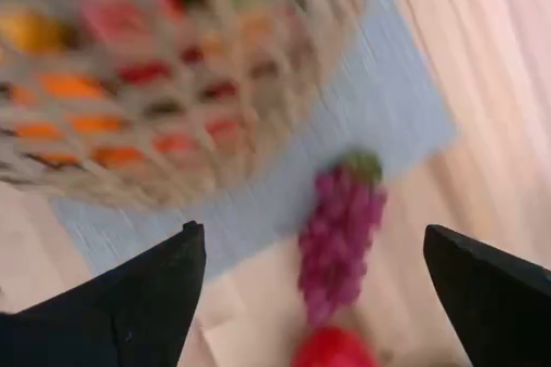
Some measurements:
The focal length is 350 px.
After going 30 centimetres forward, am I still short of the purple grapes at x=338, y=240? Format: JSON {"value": false}
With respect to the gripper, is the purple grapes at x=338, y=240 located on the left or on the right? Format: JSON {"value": "right"}
